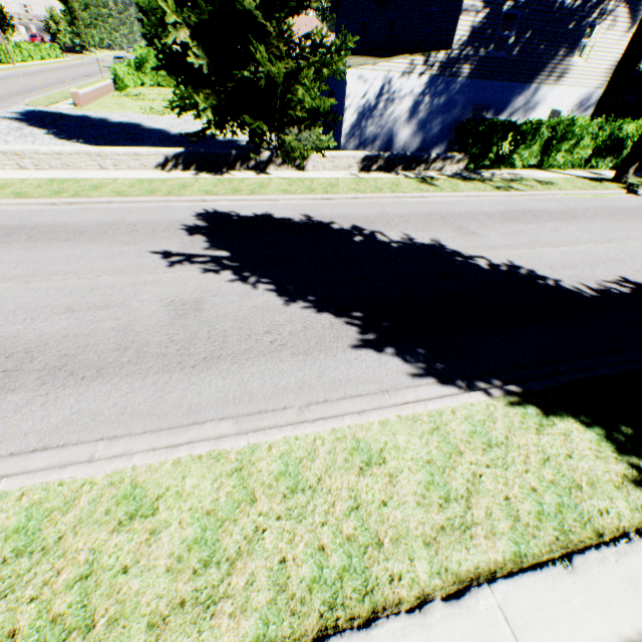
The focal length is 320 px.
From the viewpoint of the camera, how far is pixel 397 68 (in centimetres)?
1508

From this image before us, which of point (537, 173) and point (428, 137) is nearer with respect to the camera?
point (537, 173)

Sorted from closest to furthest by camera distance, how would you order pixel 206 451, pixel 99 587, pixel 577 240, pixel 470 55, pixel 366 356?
pixel 99 587 < pixel 206 451 < pixel 366 356 < pixel 577 240 < pixel 470 55

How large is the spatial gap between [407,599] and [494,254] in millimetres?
8500

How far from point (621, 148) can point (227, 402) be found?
918 inches

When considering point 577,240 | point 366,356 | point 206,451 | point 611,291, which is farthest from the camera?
point 577,240

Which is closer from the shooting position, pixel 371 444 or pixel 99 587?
pixel 99 587

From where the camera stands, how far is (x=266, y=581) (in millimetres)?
3062

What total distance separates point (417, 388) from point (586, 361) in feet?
11.3

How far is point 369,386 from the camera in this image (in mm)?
5105

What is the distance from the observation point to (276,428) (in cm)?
430

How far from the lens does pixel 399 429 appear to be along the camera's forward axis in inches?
174

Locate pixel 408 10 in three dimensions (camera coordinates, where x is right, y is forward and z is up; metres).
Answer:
(4.94, 18.08, 17.48)

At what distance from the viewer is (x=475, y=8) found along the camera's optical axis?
14352 millimetres

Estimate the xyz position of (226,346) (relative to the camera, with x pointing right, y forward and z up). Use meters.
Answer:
(-1.64, 5.55, -0.44)

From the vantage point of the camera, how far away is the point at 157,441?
416 cm

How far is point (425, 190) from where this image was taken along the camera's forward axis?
12750 mm

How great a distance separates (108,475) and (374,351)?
4.14m

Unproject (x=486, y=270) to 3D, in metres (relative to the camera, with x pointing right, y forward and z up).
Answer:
(4.25, 8.26, 1.30)

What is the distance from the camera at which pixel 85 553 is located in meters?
3.13

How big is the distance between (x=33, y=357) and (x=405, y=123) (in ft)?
59.9

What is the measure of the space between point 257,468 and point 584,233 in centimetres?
1263

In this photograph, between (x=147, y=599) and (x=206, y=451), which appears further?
(x=206, y=451)
